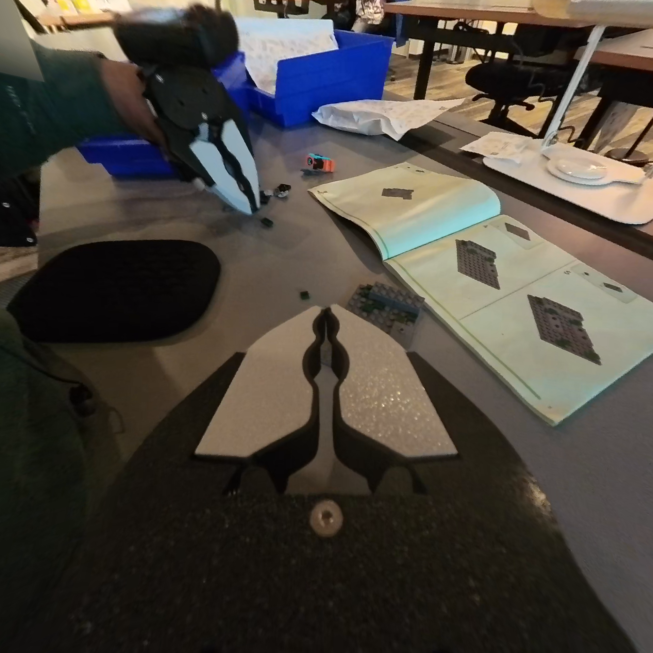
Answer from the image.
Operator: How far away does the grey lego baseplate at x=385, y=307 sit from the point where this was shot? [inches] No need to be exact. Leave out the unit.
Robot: 10
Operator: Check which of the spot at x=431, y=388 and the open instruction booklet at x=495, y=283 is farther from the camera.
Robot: open instruction booklet at x=495, y=283
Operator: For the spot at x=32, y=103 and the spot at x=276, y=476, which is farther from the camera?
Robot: spot at x=32, y=103
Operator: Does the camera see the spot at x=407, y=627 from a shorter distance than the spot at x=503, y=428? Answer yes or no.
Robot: Yes.
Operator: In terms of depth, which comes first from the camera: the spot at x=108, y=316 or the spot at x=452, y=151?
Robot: spot at x=108, y=316
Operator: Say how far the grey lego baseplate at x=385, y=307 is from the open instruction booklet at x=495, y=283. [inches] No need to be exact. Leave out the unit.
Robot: 5
